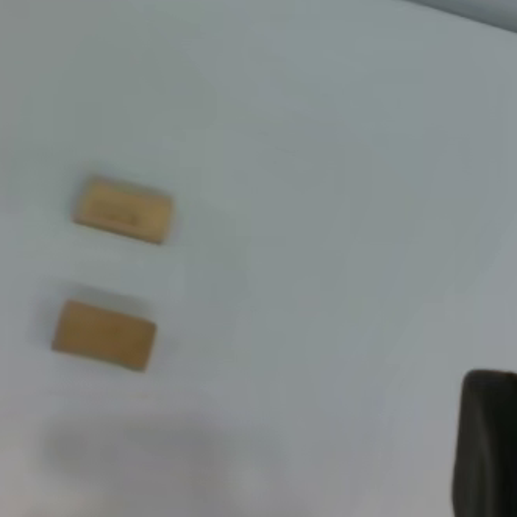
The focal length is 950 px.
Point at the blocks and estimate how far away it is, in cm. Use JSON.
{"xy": [102, 331], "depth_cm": 59.3}
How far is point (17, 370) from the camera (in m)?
0.60
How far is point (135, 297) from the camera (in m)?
0.63
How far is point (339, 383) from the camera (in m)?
0.65
